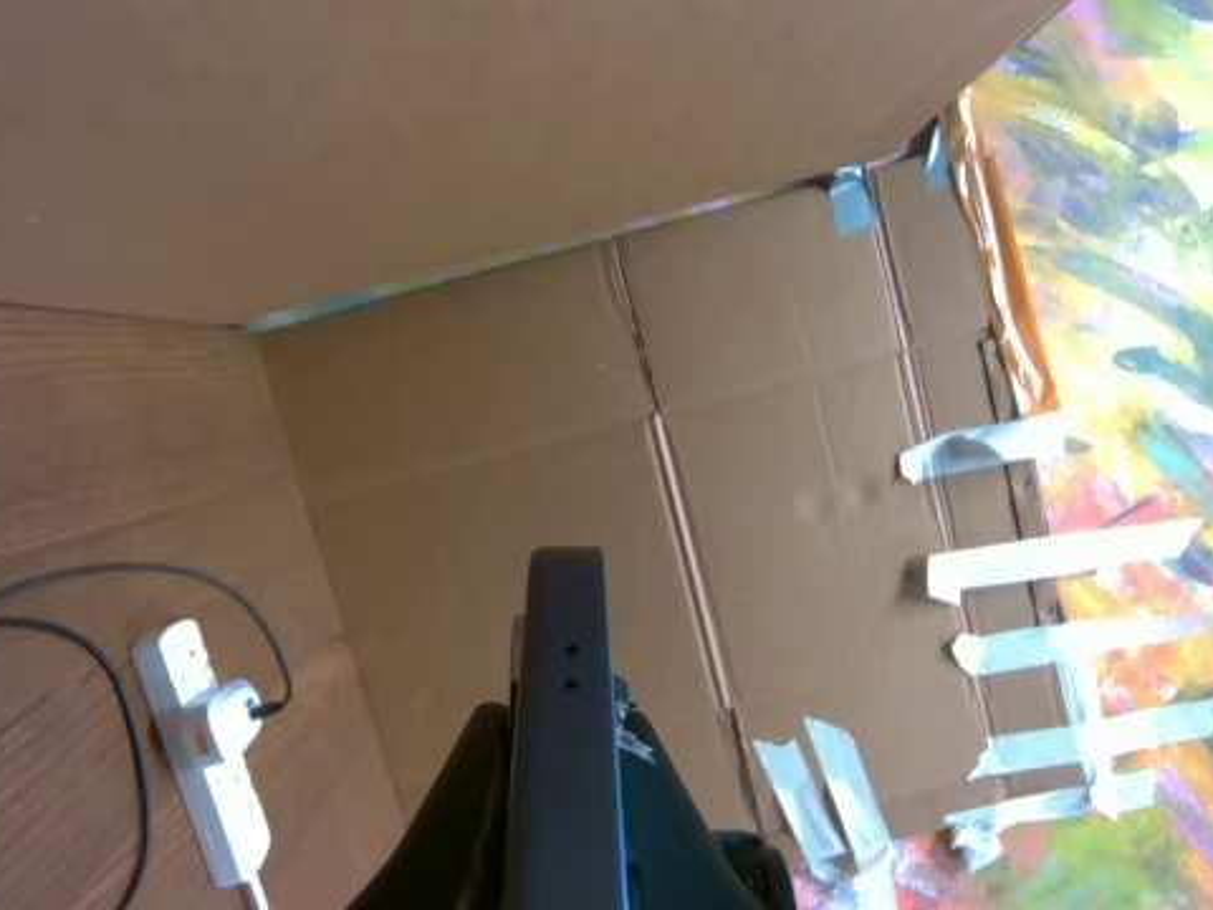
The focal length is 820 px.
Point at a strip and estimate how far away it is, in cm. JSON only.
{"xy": [1062, 554], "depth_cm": 96.0}
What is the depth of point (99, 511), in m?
0.61
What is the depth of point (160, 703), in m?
0.60
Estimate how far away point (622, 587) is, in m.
0.99
